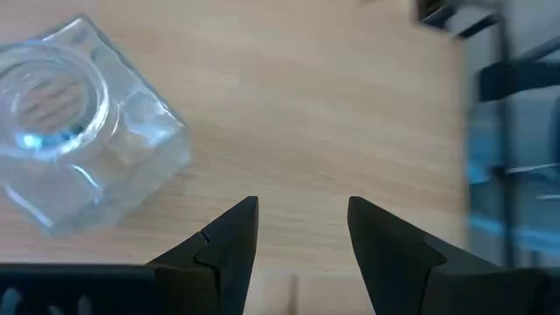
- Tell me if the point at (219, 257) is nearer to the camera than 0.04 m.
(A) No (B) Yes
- (A) No
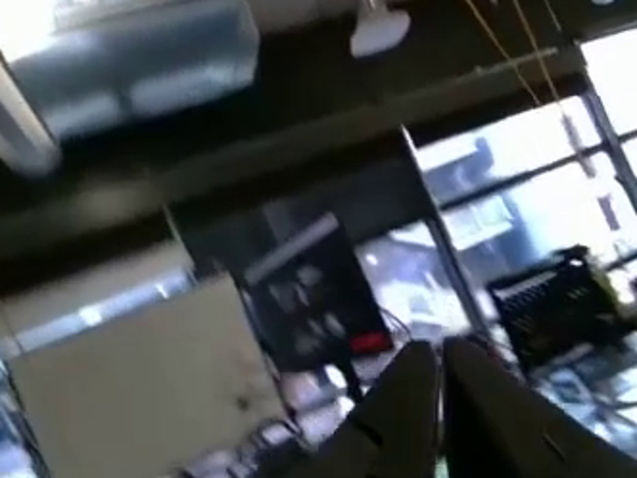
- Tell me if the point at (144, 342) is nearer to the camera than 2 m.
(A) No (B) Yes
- (A) No
